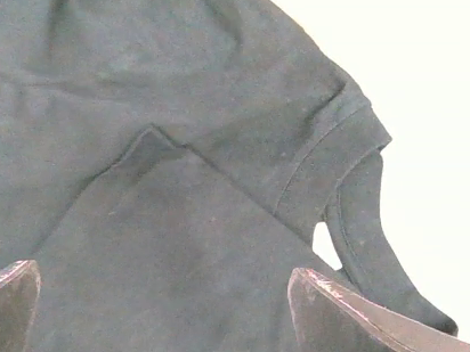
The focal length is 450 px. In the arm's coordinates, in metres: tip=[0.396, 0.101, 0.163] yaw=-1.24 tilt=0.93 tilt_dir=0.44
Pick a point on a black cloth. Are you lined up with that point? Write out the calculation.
Black cloth: pixel (118, 119)
Going straight down, the gripper lands at: (196, 264)
Error right in the image ≈ -0.052 m
Error up in the image ≈ 0.096 m
Image right, in the arm's axes = (cos(yaw), sin(yaw)) = (cos(-1.24), sin(-1.24)) = (0.325, -0.946)
Image up, in the arm's axes = (-sin(yaw), cos(yaw)) = (0.946, 0.325)
Move = error right * image right + error up * image up = -0.052 * (0.325, -0.946) + 0.096 * (0.946, 0.325) = (0.074, 0.080) m
Target = tip + move = (0.396, 0.101) + (0.074, 0.080) = (0.470, 0.181) m
Distance to move = sqrt(0.074^2 + 0.080^2) = 0.109 m
Lined up (within 0.02 m)? 0.109 >= 0.02, so no
